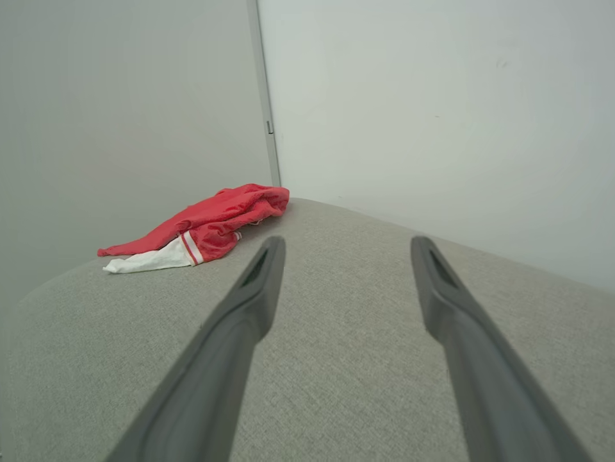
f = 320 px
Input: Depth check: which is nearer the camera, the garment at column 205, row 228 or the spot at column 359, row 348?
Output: the spot at column 359, row 348
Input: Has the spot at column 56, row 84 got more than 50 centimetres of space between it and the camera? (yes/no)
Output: yes
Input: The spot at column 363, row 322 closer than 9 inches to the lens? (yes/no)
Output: no
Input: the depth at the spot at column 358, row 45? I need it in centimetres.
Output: approximately 66.2 centimetres
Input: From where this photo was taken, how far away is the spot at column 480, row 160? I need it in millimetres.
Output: approximately 538 millimetres
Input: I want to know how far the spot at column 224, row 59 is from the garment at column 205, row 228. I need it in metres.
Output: approximately 0.595 metres
